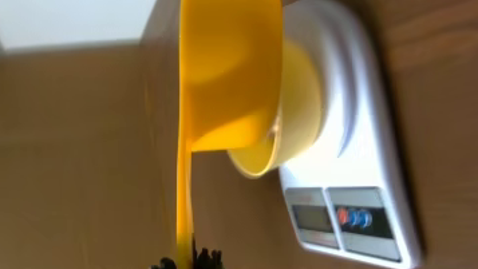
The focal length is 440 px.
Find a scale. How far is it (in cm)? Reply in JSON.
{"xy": [343, 177], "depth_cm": 34.1}
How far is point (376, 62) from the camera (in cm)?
31.0
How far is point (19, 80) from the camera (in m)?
1.086
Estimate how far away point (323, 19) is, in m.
0.321
